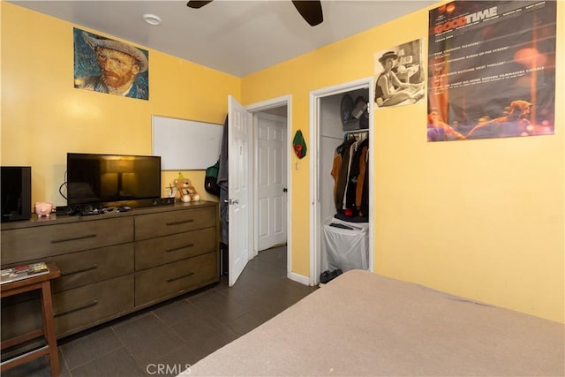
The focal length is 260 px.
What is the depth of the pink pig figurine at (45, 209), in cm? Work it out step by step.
Opposite edges: (34, 208), (53, 208)
Physical span ≈ 14.3 cm
Span in the image = 53 − 34 = 19 px
Distance = focal length × physical span / span in the image = 260 × 14.3 / 19 = 195.7 cm
